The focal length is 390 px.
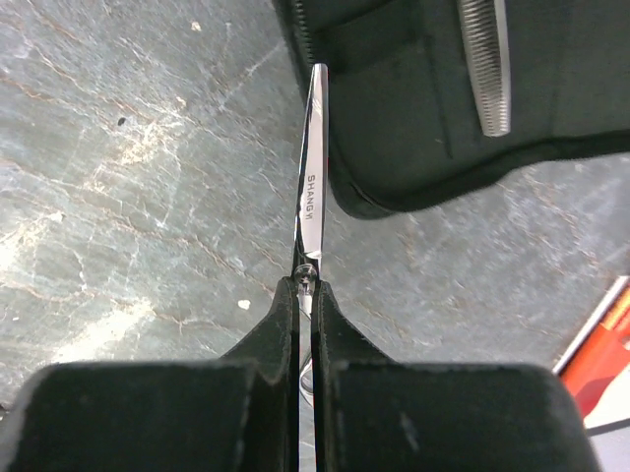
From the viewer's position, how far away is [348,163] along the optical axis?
0.169 meters

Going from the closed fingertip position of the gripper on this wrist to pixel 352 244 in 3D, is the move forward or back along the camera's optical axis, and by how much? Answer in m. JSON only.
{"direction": "forward", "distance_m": 0.054}

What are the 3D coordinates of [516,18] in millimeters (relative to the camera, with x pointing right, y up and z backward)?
(77, 83, -144)

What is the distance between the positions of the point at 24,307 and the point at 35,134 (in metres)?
0.092

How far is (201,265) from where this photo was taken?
0.190m

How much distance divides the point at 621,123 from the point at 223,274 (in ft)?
0.647

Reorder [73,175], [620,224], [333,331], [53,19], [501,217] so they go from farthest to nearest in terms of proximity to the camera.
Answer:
1. [620,224]
2. [501,217]
3. [73,175]
4. [53,19]
5. [333,331]

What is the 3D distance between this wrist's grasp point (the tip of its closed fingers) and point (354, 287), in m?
0.079

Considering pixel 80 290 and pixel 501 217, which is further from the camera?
pixel 501 217

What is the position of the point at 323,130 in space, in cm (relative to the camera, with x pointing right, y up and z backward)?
(0.3, 3.3, -11.9)

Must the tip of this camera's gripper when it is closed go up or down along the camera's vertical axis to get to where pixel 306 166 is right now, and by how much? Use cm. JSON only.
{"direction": "up", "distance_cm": 4.4}

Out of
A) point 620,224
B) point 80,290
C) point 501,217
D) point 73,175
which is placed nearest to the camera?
point 73,175

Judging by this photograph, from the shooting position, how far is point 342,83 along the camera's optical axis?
14.2cm

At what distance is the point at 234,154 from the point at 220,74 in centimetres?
3.2

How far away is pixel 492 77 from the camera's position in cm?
15.9

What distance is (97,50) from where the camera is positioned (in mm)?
128

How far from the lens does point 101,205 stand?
0.526 feet

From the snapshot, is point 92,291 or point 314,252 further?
point 92,291

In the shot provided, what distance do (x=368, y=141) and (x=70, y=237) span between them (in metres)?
0.136

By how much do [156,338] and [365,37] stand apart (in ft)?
0.603

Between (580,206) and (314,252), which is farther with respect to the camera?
(580,206)

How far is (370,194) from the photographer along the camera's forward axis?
17.8cm

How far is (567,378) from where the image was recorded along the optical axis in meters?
0.341

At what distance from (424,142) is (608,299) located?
0.752ft

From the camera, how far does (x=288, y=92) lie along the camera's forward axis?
0.490 ft

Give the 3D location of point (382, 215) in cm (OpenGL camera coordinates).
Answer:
(3.4, 1.0, -19.1)

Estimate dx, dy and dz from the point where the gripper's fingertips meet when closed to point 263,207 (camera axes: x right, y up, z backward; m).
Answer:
(-0.021, 0.034, -0.029)
